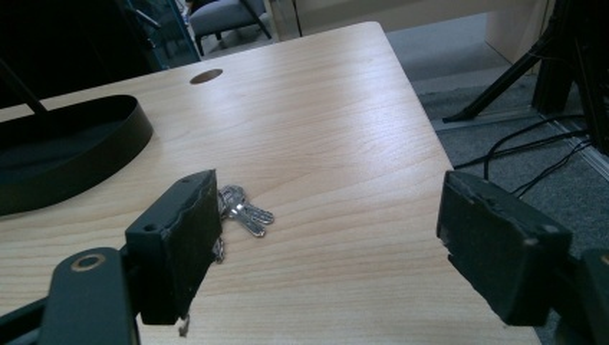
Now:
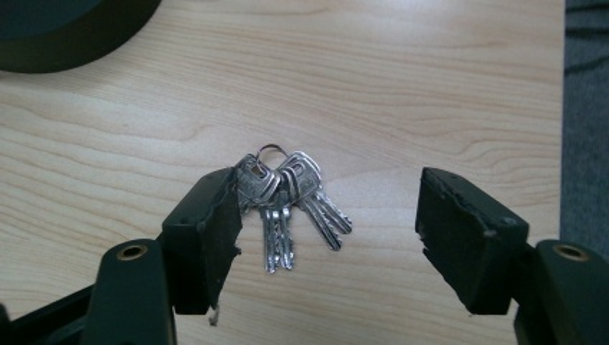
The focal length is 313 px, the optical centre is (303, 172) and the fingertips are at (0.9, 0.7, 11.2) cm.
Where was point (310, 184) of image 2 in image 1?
[236, 201]
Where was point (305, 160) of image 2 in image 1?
[233, 189]
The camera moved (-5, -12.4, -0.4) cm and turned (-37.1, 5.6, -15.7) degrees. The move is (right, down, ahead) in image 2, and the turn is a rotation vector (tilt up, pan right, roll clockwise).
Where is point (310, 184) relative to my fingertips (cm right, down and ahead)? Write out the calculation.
In image 1: (236, 201)
Lens distortion: small
With the camera's turn undone = (236, 201) rotated by (37.1, -5.6, 15.7) degrees = (212, -53)
Parallax in y = -53 − 184 = -237 px
Pixels from centre = -53 − 172 = -225 px
Depth = (focal length × move down − pixels from centre × move ahead) / parallax = (313 × (-12.4) − (-225) × (-0.4)) / (-237) = (-3881.2 − 90) / (-237) = -3971.2 / (-237) = 16.8 cm
Right of the camera = (x − centre x) × depth / focal length = (310 − 303) × 16.8 / 313 = 0.4 cm
Down from the camera = (y − centre y) × depth / focal length = (184 − 172) × 16.8 / 313 = 0.6 cm
From the fingertips = (right, down, depth) − fingertips = (0.4, 0.6, 16.8) − (0.9, 0.7, 11.2) = (-0.5, -0.1, 5.6) cm
Is that point where the fingertips would close? no
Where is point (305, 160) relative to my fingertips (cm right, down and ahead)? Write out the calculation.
In image 1: (233, 189)
Lens distortion: small
With the camera's turn undone = (233, 189) rotated by (37.1, -5.6, 15.7) degrees = (210, -73)
Parallax in y = -73 − 160 = -233 px
Pixels from centre = -73 − 172 = -245 px
Depth = (focal length × move down − pixels from centre × move ahead) / parallax = (313 × (-12.4) − (-245) × (-0.4)) / (-233) = (-3881.2 − 98) / (-233) = -3979.2 / (-233) = 17.1 cm
Right of the camera = (x − centre x) × depth / focal length = (305 − 303) × 17.1 / 313 = 0.1 cm
Down from the camera = (y − centre y) × depth / focal length = (160 − 172) × 17.1 / 313 = -0.7 cm
From the fingertips = (right, down, depth) − fingertips = (0.1, -0.7, 17.1) − (0.9, 0.7, 11.2) = (-0.8, -1.4, 5.9) cm
Is that point where the fingertips would close? no
